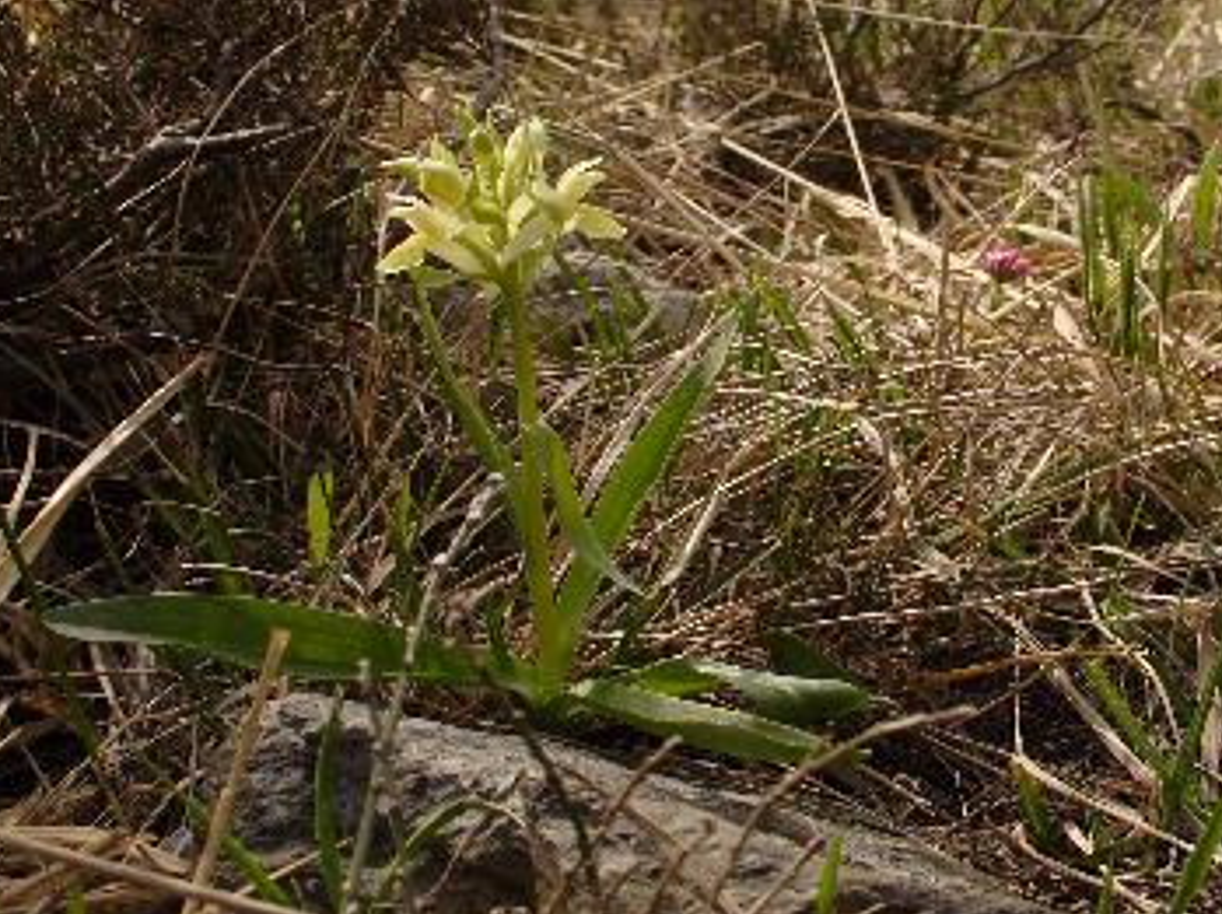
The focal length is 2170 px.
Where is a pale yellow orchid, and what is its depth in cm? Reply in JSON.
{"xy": [491, 208], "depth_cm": 48.7}
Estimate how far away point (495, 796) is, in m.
0.46
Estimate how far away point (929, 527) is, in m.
0.62
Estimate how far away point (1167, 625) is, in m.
0.60
